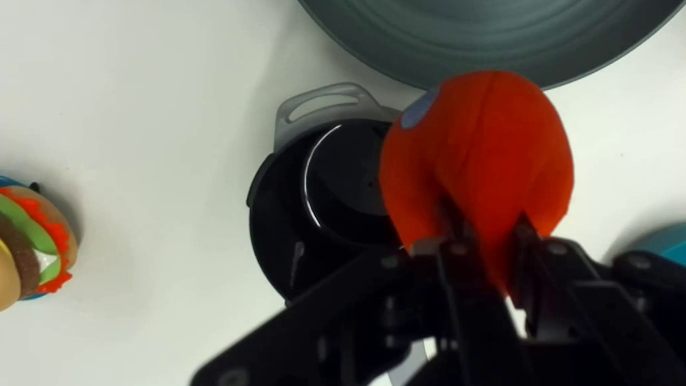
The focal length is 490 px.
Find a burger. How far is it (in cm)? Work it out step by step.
Location: (15, 242)
Opposite edges: (16, 186), (16, 301)
Apparent size = 301 - 186 = 115 px
Physical size ≈ 7.3 cm
Depth = focal length × physical size / apparent size = 490 × 7.3 / 115 = 31.1 cm
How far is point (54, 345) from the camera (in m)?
0.386
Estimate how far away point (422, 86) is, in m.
0.276
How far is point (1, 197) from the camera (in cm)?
30.8
